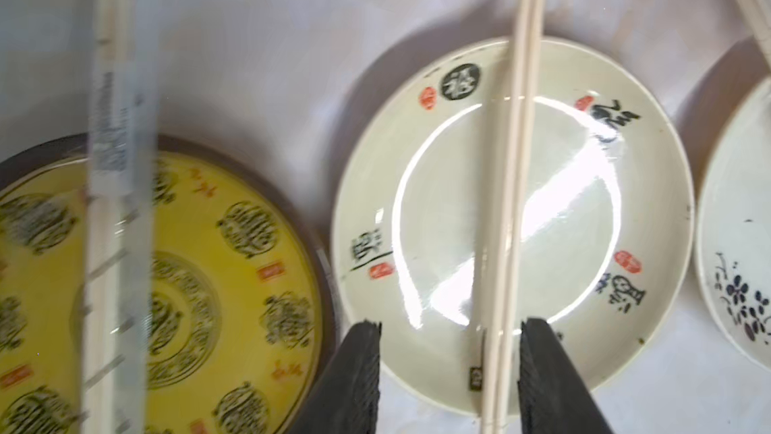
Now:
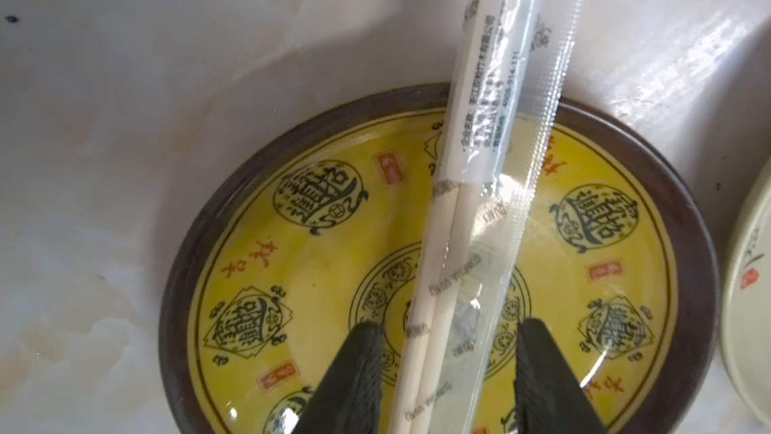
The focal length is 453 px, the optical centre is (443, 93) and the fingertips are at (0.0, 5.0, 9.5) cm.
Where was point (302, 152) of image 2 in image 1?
[7, 186]
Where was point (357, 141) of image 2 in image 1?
[56, 177]
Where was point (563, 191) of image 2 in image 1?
[223, 209]
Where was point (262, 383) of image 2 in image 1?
[0, 382]
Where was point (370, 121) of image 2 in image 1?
[59, 160]
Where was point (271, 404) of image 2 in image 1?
[8, 402]
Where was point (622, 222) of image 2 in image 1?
[270, 230]
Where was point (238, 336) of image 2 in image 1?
out of view
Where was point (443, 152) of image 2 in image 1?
[91, 179]
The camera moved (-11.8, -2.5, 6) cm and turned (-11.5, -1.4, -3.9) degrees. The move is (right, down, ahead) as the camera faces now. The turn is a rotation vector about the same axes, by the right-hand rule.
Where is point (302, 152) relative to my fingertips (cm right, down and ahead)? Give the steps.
Same point in image 1: (7, 186)
Lens distortion: small
Without the rotation = (7, 186) rotated by (11.5, 1.4, 3.9) degrees = (32, 65)
Parallax in x = 32 - 302 = -270 px
Pixels from centre = 32 - 443 = -411 px
Depth = (focal length * move right - pixels from centre * move ahead) / parallax = (453 * (-11.8) - (-411) * 6) / (-270) = (-5345.4 - (-2466)) / (-270) = -2879.4 / (-270) = 10.7 cm
Right of the camera = (x - centre x) * depth / focal length = (302 - 443) * 10.7 / 453 = -3.3 cm
Down from the camera = (y - centre y) * depth / focal length = (152 - 93) * 10.7 / 453 = 1.4 cm
From the fingertips = (right, down, depth) - fingertips = (-3.3, 1.4, 10.7) - (0.0, 5.0, 9.5) = (-3.3, -3.6, 1.2) cm
Between the fingers? no
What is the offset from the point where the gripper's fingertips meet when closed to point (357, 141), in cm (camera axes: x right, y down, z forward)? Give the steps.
Same point in image 1: (56, 177)
Lens distortion: small
Without the rotation = (56, 177) rotated by (11.5, 1.4, 3.9) degrees = (77, 59)
Parallax in x = 77 - 357 = -280 px
Pixels from centre = 77 - 443 = -366 px
Depth = (focal length * move right - pixels from centre * move ahead) / parallax = (453 * (-11.8) - (-366) * 6) / (-280) = (-5345.4 - (-2196)) / (-280) = -3149.4 / (-280) = 11.2 cm
Right of the camera = (x - centre x) * depth / focal length = (357 - 443) * 11.2 / 453 = -2.1 cm
Down from the camera = (y - centre y) * depth / focal length = (141 - 93) * 11.2 / 453 = 1.2 cm
From the fingertips = (right, down, depth) - fingertips = (-2.1, 1.2, 11.2) - (0.0, 5.0, 9.5) = (-2.1, -3.8, 1.7) cm
Between the fingers? no
